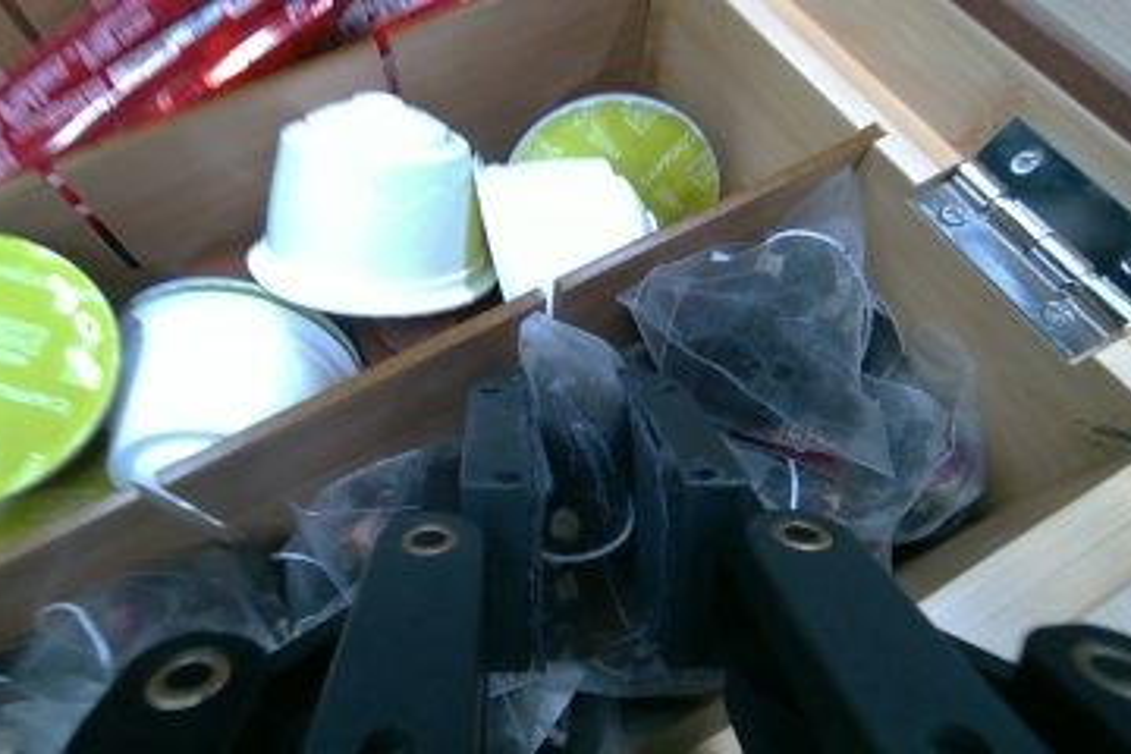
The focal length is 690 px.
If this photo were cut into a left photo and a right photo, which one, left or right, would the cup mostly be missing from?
right
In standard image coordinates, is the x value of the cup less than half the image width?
yes
